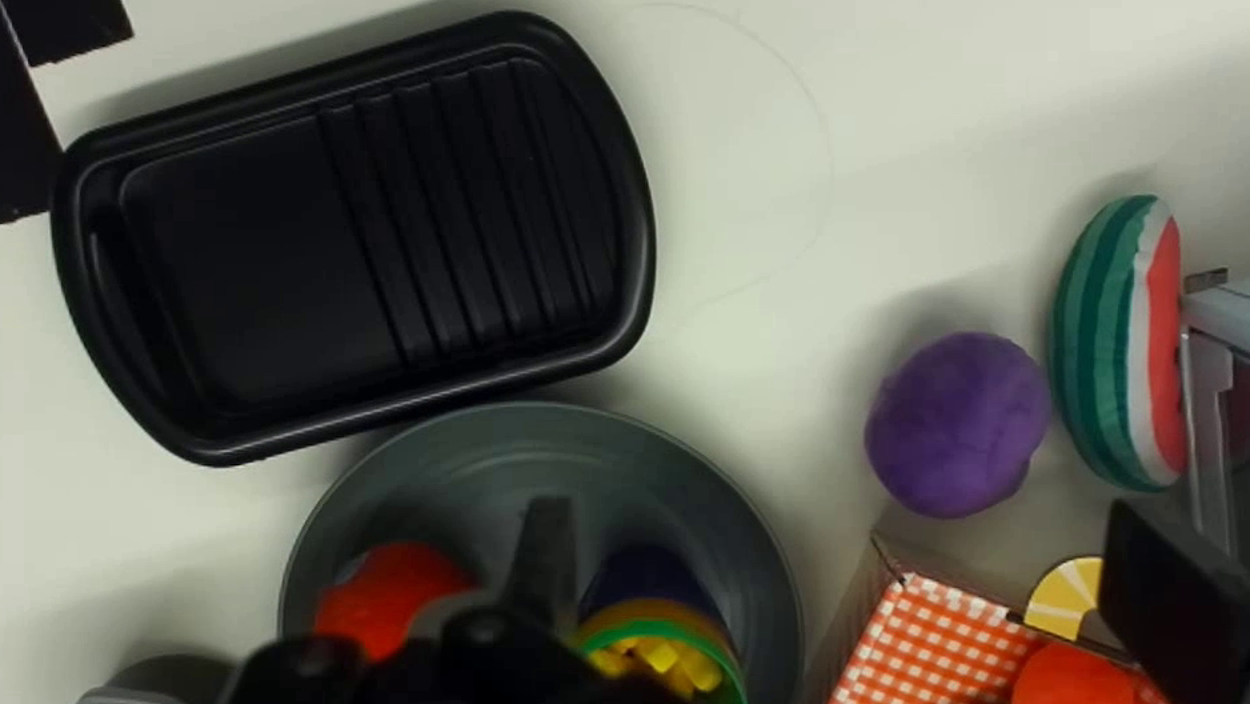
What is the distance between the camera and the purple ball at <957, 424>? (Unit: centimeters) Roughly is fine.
Around 41 centimeters.
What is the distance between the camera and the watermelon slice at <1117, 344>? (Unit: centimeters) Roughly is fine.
Around 41 centimeters.
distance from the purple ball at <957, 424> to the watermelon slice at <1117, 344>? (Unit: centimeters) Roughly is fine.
Around 8 centimeters.
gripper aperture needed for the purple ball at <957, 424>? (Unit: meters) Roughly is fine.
Around 0.07 meters.
